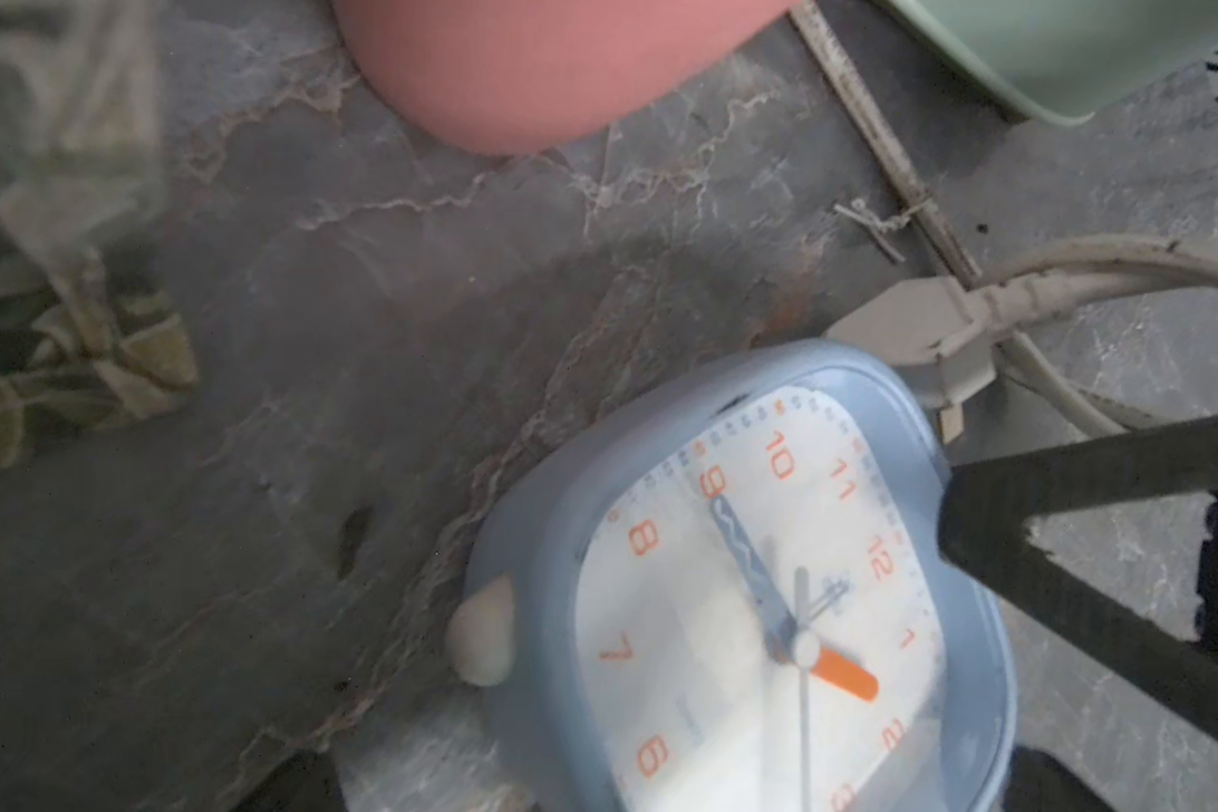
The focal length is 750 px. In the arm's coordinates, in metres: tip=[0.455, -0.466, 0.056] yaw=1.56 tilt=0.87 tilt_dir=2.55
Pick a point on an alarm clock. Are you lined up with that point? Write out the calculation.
Alarm clock: pixel (722, 636)
Spot straight below the gripper: (623, 752)
Offset right in the image ≈ 0.023 m
Offset up in the image ≈ 0.013 m
Image right, in the arm's axes = (cos(yaw), sin(yaw)) = (cos(1.56), sin(1.56)) = (0.011, 1.000)
Image up, in the arm's axes = (-sin(yaw), cos(yaw)) = (-1.000, 0.011)
Move = offset right · image right + offset up · image up = 0.023 · (0.011, 1.000) + 0.013 · (-1.000, 0.011) = (-0.013, 0.023) m
New position = tip + move = (0.455, -0.466) + (-0.013, 0.023) = (0.442, -0.443) m
Distance to move = √((-0.013)² + 0.023²) = 0.026 m
Lined up (within 0.02 m)? 0.026 ≥ 0.02, so no
